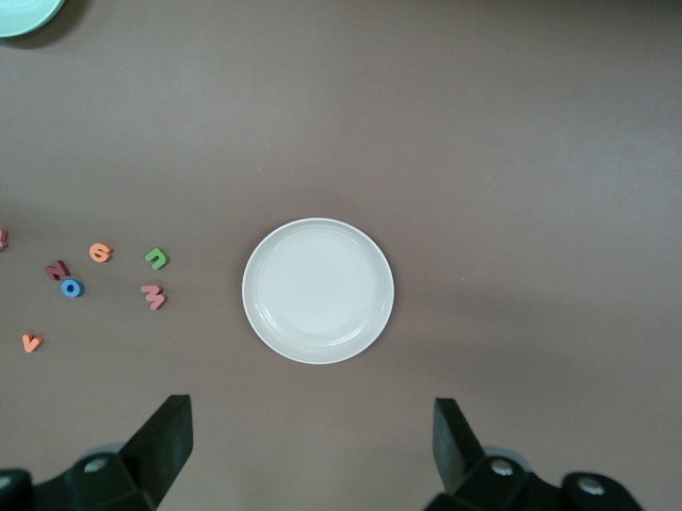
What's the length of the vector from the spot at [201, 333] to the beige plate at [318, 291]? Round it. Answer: 18 centimeters
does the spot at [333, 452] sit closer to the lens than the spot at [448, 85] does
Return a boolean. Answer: false
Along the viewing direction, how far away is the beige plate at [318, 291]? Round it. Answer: 56 centimeters
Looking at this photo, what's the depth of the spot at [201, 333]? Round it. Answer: 58 centimeters
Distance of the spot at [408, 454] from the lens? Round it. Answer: 61 centimeters
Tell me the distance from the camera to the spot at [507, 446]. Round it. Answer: 60 centimeters
